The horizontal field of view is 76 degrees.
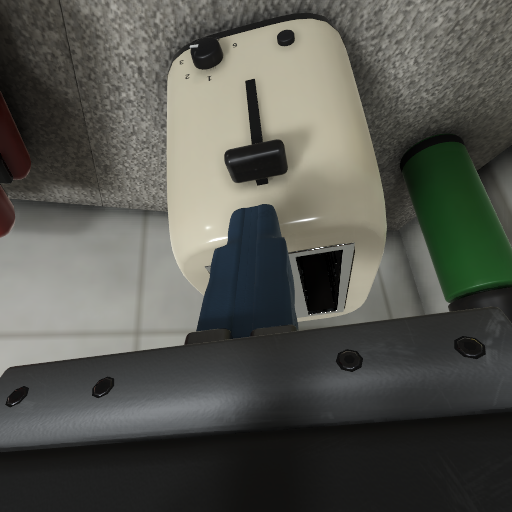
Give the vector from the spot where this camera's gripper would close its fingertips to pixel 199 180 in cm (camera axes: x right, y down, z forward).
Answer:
(-3.7, -3.4, 5.9)

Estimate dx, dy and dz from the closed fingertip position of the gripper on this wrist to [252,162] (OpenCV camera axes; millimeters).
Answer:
(-2, -36, 24)

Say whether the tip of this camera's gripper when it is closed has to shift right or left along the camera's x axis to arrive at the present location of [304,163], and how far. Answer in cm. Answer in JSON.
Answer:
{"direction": "right", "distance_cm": 2.9}

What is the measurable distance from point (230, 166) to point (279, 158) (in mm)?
27

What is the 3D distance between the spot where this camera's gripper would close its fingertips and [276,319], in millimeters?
72

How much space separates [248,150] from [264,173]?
0.017m

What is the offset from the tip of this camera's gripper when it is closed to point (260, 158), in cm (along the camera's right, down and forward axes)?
(0.2, -3.7, 2.2)

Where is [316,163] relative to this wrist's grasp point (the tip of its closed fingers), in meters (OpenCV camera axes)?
(0.036, -0.042, 0.046)

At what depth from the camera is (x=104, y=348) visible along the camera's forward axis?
406mm

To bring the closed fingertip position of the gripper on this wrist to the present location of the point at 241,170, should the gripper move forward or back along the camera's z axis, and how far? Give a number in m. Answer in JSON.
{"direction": "forward", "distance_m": 0.029}

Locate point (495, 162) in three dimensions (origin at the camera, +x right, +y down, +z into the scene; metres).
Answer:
(0.338, -0.132, 0.463)

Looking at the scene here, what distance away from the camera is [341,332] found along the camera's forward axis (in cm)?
6.6

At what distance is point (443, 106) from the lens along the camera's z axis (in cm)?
36.2

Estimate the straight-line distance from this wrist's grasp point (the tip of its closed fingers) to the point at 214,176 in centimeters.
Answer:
7.3

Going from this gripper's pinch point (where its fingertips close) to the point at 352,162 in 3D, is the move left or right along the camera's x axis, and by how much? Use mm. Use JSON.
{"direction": "right", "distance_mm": 59}

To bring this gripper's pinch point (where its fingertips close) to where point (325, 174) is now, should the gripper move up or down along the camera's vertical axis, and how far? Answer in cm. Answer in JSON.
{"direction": "up", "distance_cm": 3.4}

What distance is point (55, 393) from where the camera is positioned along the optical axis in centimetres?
7.0

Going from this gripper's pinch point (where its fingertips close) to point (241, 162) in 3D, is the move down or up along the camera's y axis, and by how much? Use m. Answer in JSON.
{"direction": "up", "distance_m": 0.036}

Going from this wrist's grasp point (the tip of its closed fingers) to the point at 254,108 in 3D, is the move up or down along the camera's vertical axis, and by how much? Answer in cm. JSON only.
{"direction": "up", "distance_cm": 8.4}

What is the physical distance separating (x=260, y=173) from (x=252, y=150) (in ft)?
0.050
